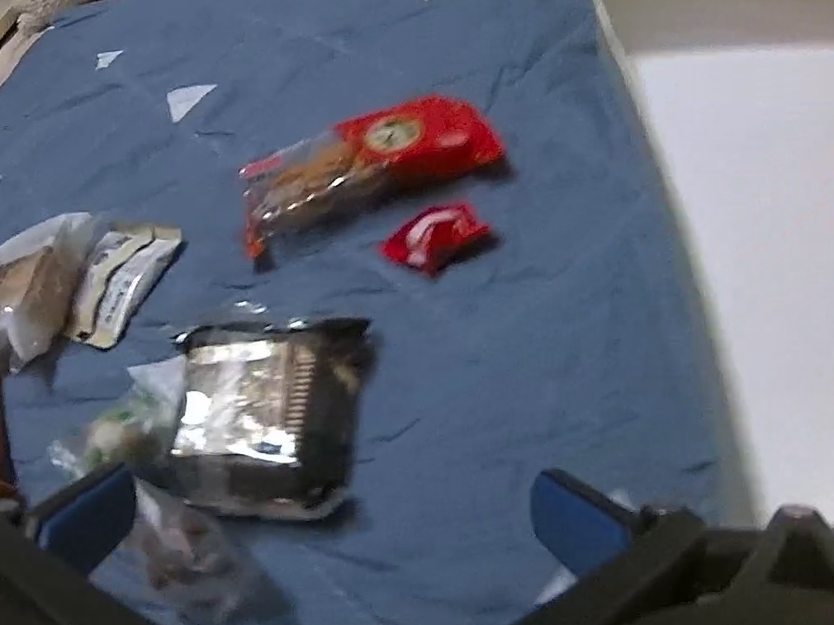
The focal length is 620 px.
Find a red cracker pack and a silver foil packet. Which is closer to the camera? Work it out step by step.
Red cracker pack: pixel (378, 168), depth ~ 28.1 cm
Silver foil packet: pixel (267, 411), depth ~ 21.4 cm
Comparison: 21.4 < 28.1
Answer: silver foil packet
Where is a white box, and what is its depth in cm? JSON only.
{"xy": [807, 267], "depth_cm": 19.8}
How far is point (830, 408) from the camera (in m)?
0.170
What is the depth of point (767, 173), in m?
0.225
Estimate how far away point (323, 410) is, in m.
0.221
